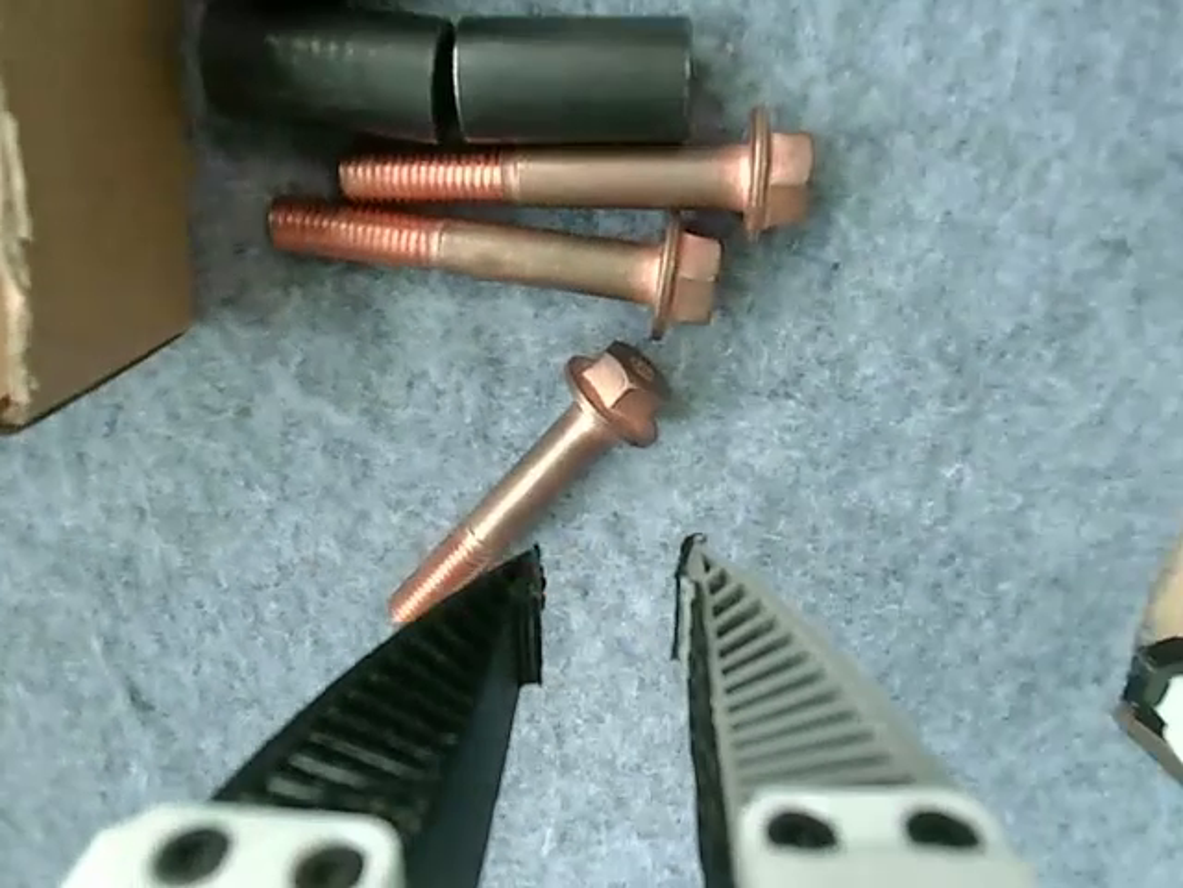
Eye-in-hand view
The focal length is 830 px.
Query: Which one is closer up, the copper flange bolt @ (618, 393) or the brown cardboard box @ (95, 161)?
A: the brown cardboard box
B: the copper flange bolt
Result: A
